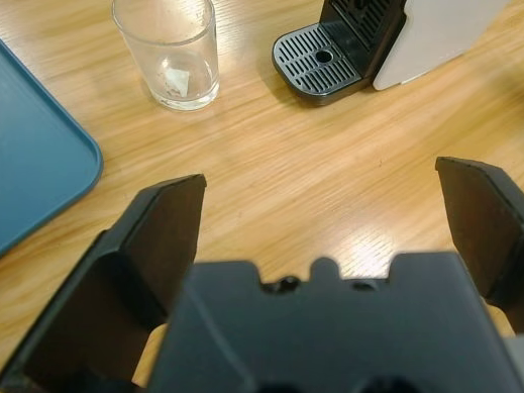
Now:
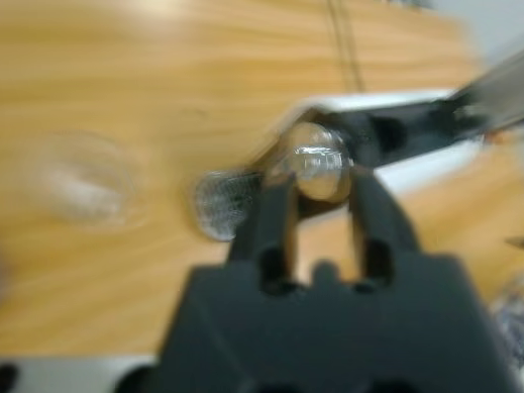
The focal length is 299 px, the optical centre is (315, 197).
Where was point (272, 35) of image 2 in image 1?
out of view
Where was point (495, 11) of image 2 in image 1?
out of view
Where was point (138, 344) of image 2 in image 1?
[265, 207]
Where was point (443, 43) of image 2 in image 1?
out of view
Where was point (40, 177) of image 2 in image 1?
[136, 71]
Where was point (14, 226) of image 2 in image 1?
[124, 114]
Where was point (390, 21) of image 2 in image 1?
out of view
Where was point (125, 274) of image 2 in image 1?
[234, 144]
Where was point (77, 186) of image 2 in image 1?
[168, 74]
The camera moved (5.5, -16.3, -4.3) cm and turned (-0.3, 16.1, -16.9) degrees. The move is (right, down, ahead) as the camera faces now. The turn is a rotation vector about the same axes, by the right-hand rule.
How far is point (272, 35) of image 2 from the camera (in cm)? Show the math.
Match in image 1: out of view, so can't triangulate
Estimated depth ≈ 47.6 cm
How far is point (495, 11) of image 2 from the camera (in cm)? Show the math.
Match in image 1: out of view, so can't triangulate
Estimated depth ≈ 175.0 cm
